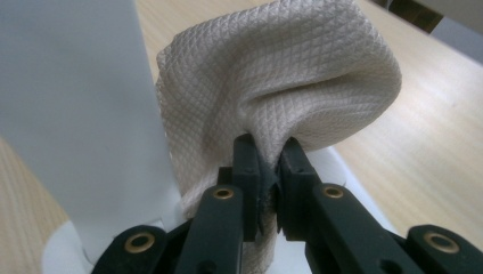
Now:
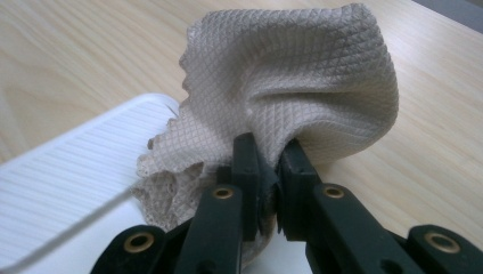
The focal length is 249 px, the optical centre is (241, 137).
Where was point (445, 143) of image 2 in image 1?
out of view
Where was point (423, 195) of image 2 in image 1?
out of view
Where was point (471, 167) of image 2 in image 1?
out of view
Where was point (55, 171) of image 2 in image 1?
hidden
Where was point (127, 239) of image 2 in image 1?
on the gripper
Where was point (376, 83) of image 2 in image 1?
moved
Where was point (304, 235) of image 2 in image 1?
on the gripper
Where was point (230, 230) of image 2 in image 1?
on the gripper
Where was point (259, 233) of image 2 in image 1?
on the gripper
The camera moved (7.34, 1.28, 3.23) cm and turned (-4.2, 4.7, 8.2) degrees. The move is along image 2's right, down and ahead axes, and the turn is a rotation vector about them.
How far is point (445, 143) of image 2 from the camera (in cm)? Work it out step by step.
Match in image 1: out of view, so can't triangulate
Estimated depth ~ 16.7 cm
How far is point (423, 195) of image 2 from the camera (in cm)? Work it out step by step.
Match in image 1: out of view, so can't triangulate
Estimated depth ~ 14.3 cm
